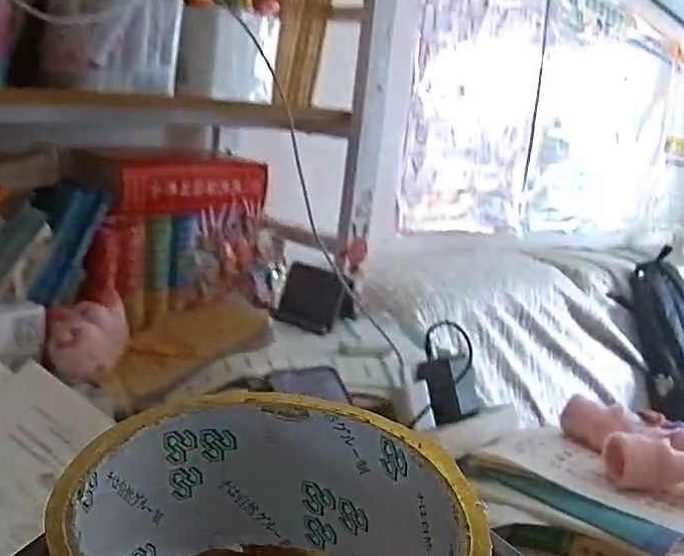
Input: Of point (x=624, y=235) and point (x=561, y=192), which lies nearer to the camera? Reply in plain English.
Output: The closer one is point (x=561, y=192).
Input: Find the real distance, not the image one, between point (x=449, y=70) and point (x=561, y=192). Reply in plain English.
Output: My estimate is 62cm.
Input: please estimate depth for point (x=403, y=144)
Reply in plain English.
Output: About 145cm.
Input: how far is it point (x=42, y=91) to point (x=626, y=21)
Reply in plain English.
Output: About 191cm.
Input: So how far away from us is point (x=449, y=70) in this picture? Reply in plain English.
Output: Roughly 151cm from the viewpoint.
